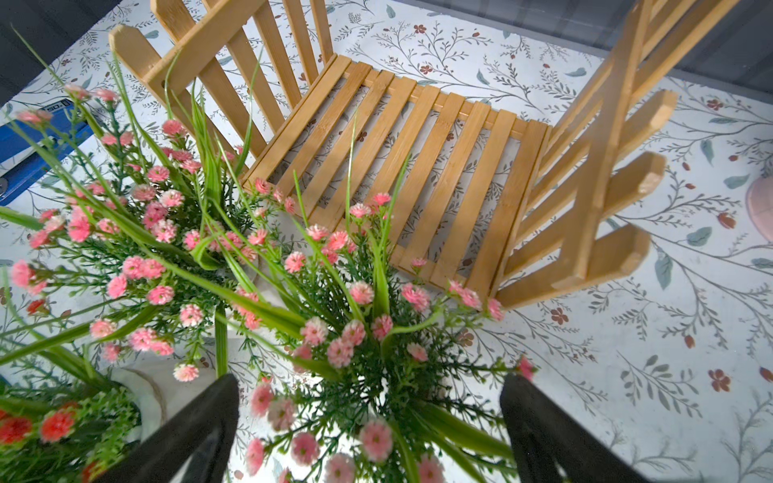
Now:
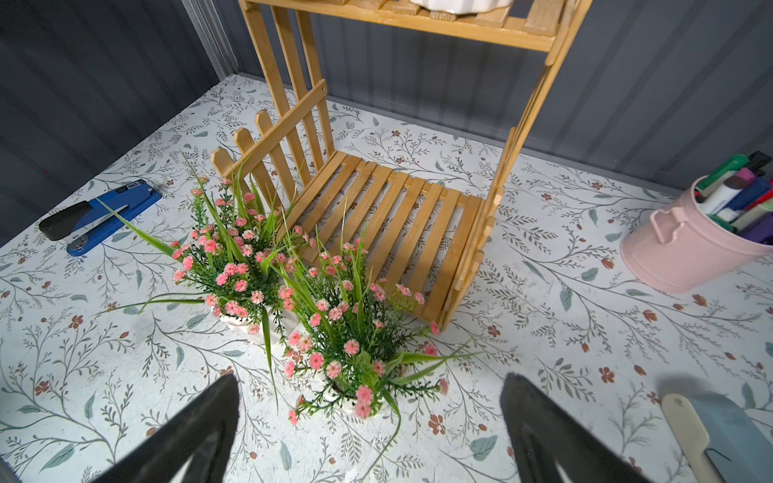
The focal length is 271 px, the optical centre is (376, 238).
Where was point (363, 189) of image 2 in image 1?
[375, 112]
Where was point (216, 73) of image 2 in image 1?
out of view
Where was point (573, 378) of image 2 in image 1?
[670, 384]
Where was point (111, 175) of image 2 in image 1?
[34, 95]
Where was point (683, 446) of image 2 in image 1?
out of view
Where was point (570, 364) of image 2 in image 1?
[667, 364]
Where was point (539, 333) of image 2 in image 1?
[624, 320]
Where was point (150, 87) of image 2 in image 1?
out of view
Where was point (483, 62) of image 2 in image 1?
out of view
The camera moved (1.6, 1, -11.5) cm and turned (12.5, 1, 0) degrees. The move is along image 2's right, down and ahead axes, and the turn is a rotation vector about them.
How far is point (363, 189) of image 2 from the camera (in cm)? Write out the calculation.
Same point in image 1: (375, 112)
Lens distortion: small, but non-square pixels can throw off triangulation
Depth by eye ≈ 48.6 cm
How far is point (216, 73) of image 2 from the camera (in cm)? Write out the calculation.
Same point in image 1: out of view, so can't triangulate
Depth by eye ≈ 74.7 cm
